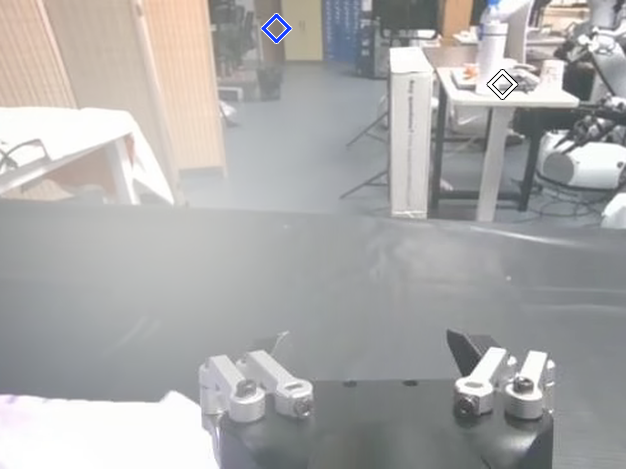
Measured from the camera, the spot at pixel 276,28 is 6.97 m away.
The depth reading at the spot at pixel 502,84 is 1.21 m.
